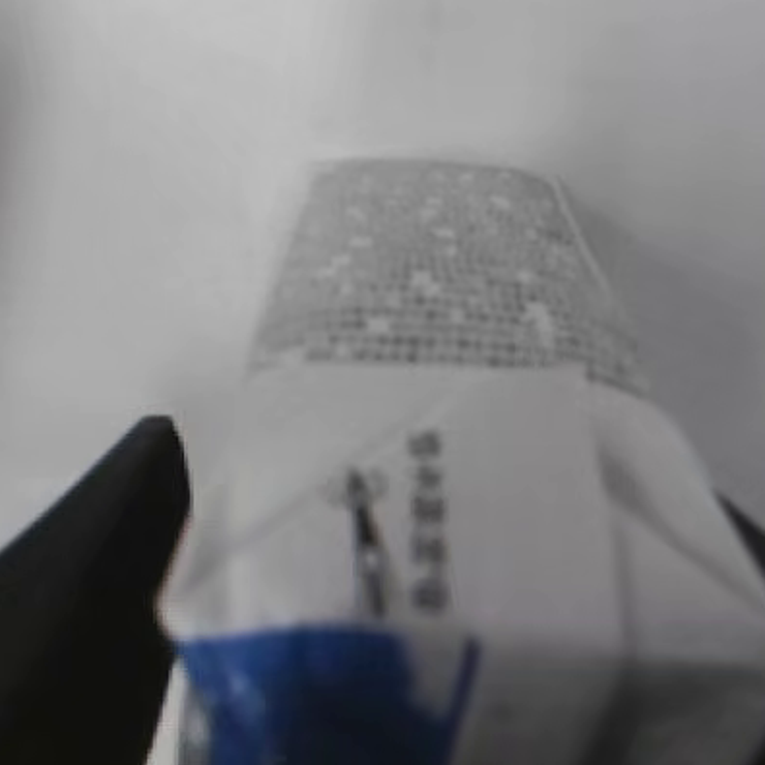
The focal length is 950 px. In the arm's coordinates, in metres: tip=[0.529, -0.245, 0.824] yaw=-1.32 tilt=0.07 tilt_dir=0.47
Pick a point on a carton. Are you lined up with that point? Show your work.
Carton: at (428, 272)
Where the gripper would land: (383, 360)
Offset right in the image ≈ 0.004 m
Offset up in the image ≈ 0.038 m
Image right, in the arm's axes = (cos(yaw), sin(yaw)) = (cos(-1.32), sin(-1.32)) = (0.248, -0.969)
Image up, in the arm's axes = (-sin(yaw), cos(yaw)) = (0.969, 0.248)
Move = offset right × image right + offset up × image up = 0.004 × (0.248, -0.969) + 0.038 × (0.969, 0.248) = (0.038, 0.006) m
New position = tip + move = (0.529, -0.245) + (0.038, 0.006) = (0.567, -0.239) m
Distance to move = √(0.038² + 0.006²) = 0.038 m
Lined up (within 0.02 m)? 0.038 ≥ 0.02, so no
